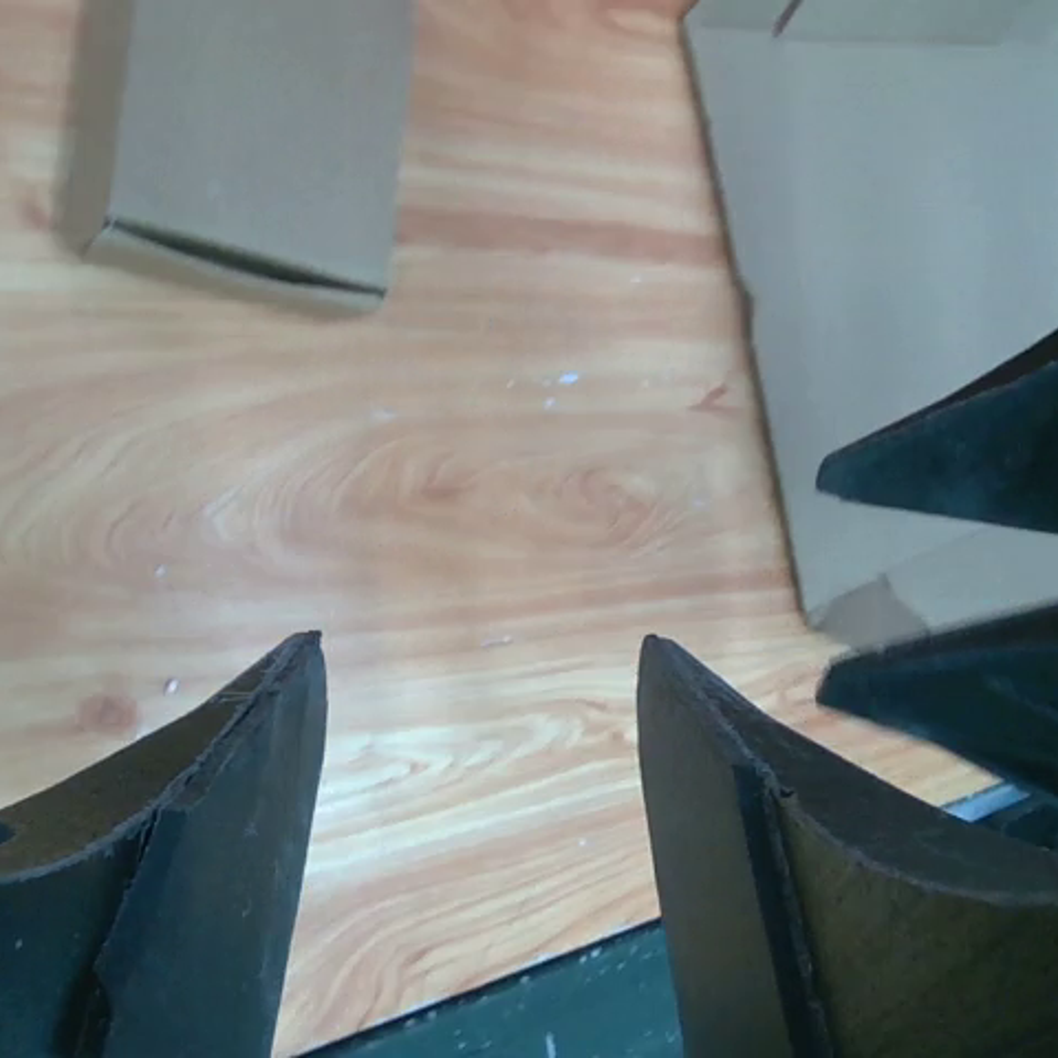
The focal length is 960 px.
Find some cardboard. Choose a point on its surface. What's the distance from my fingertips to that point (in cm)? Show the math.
Where the fingertips would meet: pixel (479, 650), depth ≈ 14.9 cm
Cardboard: pixel (241, 93), depth ≈ 26.9 cm
Forward = object depth - fingertip depth = 26.9 - 14.9 = 12.0 cm
Right of the fingertips ≈ -6.9 cm
Down from the fingertips ≈ -14.4 cm
Distance = sqrt(forward^2 + right^2 + down^2) = sqrt(12.0^2 + (-6.9)^2 + (-14.4)^2) = 20.0 cm
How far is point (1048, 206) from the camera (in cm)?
53.7
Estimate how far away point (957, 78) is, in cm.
49.4
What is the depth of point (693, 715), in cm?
11.1
